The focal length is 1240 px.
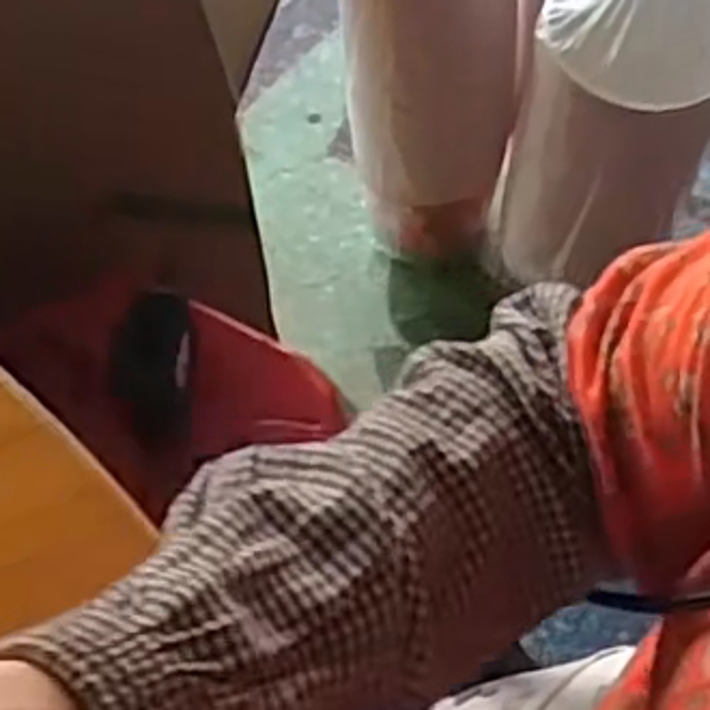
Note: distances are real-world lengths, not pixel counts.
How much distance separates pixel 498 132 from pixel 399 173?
0.112 m

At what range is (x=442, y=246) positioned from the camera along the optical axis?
1.355 meters

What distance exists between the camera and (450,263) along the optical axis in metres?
1.432

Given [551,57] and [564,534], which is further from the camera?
[551,57]

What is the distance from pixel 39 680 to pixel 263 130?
4.316 ft

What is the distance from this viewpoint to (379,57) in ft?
3.848

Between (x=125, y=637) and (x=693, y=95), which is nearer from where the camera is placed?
(x=125, y=637)

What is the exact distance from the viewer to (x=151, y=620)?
0.296 m

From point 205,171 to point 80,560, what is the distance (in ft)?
1.883

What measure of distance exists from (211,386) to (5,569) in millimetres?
342

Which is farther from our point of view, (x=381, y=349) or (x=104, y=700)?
(x=381, y=349)

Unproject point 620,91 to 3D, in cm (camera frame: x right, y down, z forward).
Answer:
(20.8, -20.6, 97.1)

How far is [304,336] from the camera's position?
133.4 centimetres

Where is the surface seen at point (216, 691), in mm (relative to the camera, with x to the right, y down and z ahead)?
(-33, 81, 295)

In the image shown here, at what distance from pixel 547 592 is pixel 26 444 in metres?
0.209

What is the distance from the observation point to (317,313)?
1.366 metres

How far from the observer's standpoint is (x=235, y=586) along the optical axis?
316 mm

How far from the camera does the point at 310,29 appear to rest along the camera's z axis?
5.242ft

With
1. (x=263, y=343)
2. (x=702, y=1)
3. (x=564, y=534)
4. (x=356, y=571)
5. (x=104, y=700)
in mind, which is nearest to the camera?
(x=104, y=700)

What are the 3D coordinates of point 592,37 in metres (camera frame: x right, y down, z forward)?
(0.186, -0.248, 0.973)

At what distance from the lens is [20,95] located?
86.5 cm

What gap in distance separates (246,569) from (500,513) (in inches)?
3.66

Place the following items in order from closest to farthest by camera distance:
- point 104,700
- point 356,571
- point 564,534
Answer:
point 104,700 → point 356,571 → point 564,534
